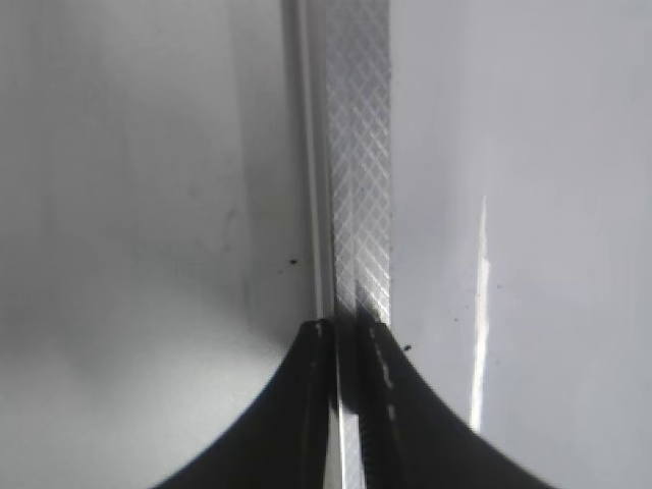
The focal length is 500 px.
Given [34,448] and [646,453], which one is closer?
[34,448]

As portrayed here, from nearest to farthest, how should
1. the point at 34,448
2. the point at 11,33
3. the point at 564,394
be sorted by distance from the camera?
the point at 11,33
the point at 34,448
the point at 564,394

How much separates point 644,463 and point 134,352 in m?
0.176

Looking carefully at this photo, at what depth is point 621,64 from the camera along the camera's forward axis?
0.118 meters

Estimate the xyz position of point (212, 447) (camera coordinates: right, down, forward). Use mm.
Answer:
(-16, 31, 71)

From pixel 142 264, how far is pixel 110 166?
2.0 cm

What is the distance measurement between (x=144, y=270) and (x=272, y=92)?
0.043 meters

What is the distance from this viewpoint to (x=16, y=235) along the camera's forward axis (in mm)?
89

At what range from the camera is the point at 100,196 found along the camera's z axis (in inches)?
3.60

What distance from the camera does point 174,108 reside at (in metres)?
0.091

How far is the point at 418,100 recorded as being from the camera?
10.5cm

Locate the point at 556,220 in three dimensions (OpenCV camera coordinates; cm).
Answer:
(5.7, -0.2, 12.5)

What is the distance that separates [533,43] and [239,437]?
9.7cm

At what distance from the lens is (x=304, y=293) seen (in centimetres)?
11.1

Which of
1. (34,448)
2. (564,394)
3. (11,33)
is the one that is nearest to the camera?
(11,33)

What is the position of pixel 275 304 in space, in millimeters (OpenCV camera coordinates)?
(-11, 17, 110)

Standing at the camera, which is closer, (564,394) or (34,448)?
(34,448)

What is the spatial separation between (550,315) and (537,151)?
0.045 metres

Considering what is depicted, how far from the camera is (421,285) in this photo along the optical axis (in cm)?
11.8

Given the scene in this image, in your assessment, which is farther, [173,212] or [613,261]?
[613,261]

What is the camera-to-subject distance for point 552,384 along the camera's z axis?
14.1 centimetres

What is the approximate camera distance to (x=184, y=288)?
0.334ft

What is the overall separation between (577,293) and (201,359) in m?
0.098
